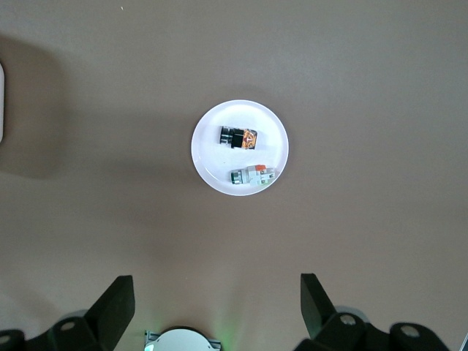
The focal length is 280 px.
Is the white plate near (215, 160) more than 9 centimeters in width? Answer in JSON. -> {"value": true}
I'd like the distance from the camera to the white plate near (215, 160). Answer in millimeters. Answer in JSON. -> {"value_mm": 556}
